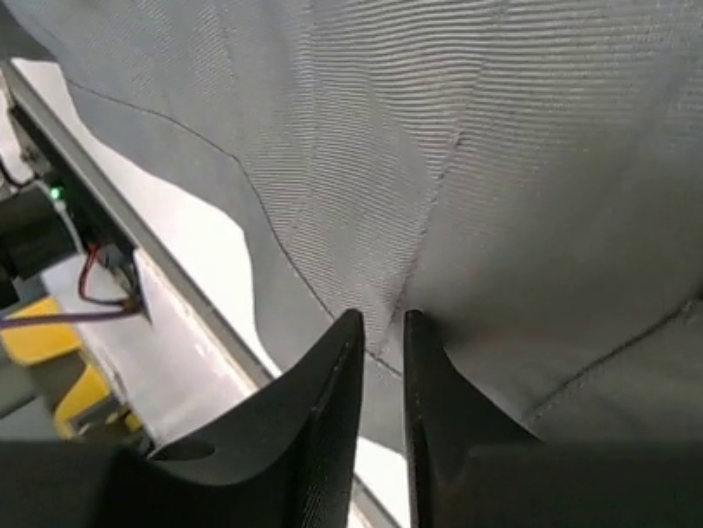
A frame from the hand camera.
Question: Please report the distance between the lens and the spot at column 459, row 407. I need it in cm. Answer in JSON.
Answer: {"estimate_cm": 9.0}

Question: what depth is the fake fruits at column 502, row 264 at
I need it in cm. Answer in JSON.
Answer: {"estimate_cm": null}

